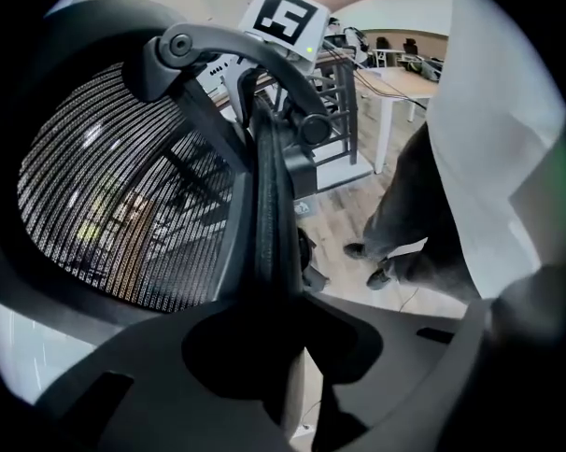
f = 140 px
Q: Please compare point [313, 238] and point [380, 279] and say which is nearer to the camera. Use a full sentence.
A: Looking at point [313, 238] and point [380, 279], the camera sits closer to point [380, 279].
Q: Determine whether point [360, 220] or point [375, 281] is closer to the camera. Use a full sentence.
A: Of point [360, 220] and point [375, 281], the camera is closer to point [375, 281].
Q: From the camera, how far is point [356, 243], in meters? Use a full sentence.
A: The z-distance from the camera to point [356, 243] is 0.915 m.
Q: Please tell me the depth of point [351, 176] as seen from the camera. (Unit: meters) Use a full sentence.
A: As far as I can tell, point [351, 176] is 1.119 m from the camera.
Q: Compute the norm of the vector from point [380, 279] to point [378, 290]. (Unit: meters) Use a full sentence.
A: The estimated distance from point [378, 290] to point [380, 279] is 0.086 m.
